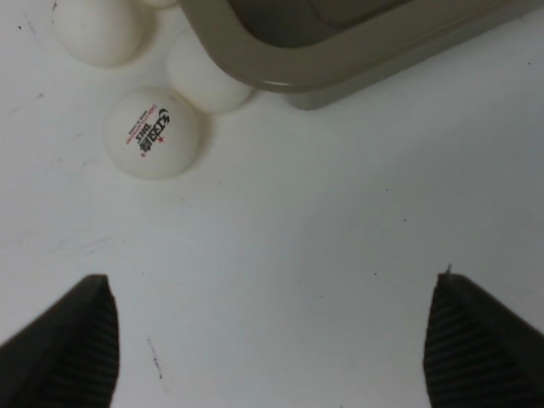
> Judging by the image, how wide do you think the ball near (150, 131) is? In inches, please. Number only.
1.6
